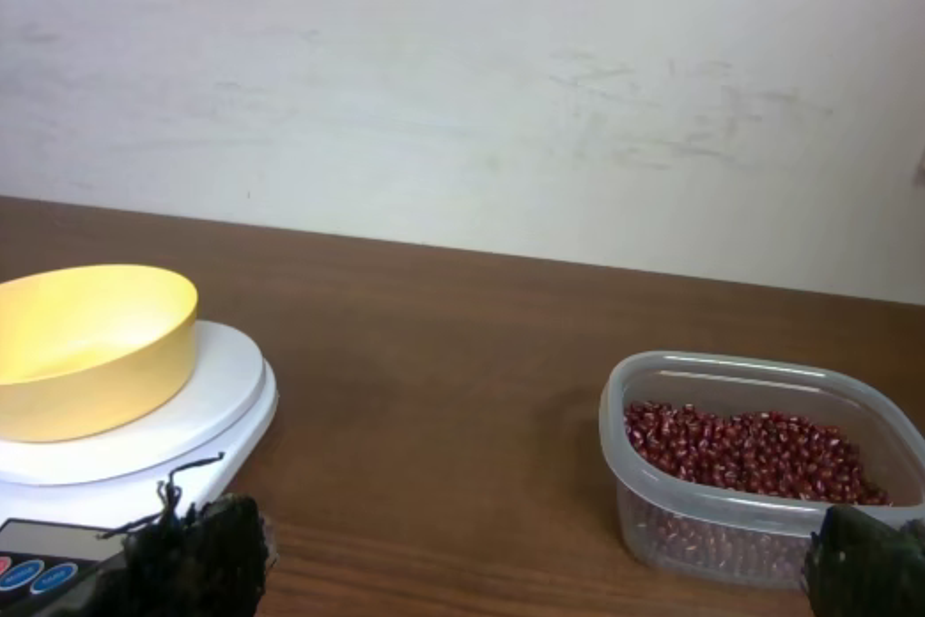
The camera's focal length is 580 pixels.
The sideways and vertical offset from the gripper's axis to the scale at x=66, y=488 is 231mm to the left and 118mm down.
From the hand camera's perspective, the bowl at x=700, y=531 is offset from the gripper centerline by 125mm down.
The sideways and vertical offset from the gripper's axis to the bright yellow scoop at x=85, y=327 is 278mm to the left and 76mm down.
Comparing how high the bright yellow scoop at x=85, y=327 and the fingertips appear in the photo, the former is higher.
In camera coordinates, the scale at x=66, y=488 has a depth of 274mm.
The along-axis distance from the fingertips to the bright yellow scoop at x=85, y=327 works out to 236mm.
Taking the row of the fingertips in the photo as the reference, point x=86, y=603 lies below it.
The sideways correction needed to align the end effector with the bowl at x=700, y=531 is 70mm to the right.
